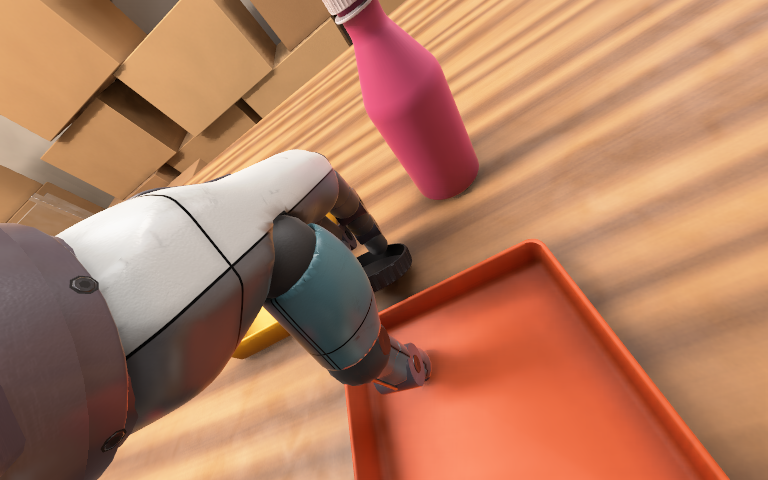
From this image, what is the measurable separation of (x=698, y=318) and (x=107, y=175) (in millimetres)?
2711

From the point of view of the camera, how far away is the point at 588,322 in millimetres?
152

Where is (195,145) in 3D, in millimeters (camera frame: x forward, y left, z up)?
(1912, 1275, 639)

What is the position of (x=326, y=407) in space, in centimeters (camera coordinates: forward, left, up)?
(21.7, 4.4, -12.8)

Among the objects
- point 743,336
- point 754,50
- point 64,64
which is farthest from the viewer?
point 64,64

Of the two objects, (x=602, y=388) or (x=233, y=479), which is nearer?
(x=602, y=388)

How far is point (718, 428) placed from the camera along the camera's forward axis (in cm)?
11.8

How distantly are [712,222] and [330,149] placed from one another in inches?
15.69

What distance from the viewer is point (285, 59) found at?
1621 mm

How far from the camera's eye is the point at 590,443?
5.22 inches

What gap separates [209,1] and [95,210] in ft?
6.18

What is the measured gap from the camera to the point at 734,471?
0.11 meters

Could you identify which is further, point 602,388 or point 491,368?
point 491,368

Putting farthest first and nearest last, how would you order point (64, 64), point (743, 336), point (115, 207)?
1. point (64, 64)
2. point (743, 336)
3. point (115, 207)

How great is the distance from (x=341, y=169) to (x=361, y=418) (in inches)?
11.57

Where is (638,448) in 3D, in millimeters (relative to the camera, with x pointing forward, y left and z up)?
(124, -112, -92)

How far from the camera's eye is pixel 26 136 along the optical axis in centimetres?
225.1

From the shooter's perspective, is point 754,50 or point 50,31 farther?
point 50,31

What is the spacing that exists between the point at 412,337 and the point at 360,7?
20.6 centimetres

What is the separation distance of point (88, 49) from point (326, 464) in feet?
7.04

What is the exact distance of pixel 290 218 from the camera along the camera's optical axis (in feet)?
0.33

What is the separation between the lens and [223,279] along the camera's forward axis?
7.1 centimetres

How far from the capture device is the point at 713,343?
0.13 meters
